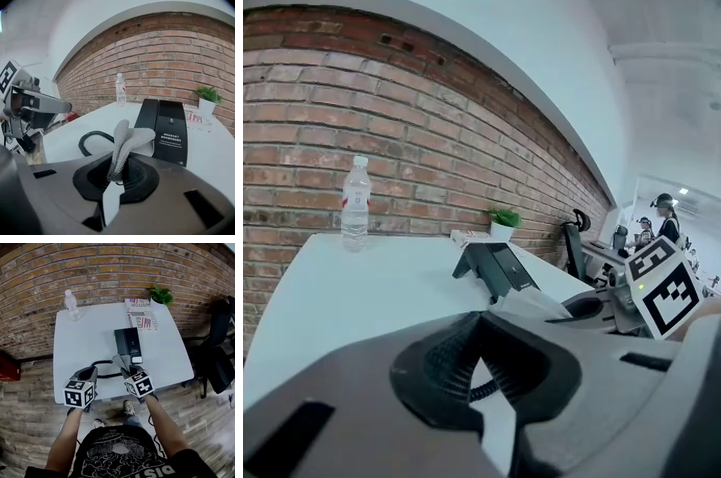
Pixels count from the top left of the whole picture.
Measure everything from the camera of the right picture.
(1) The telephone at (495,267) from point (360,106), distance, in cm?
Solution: Just about 56 cm.
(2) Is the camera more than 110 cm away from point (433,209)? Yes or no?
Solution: No
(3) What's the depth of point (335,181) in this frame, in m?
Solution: About 0.33 m from the camera.
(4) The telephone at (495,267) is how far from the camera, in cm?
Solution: The camera is 30 cm from the telephone at (495,267).
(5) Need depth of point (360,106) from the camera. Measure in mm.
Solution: 288 mm or so.
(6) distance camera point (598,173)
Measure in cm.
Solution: That's 115 cm.
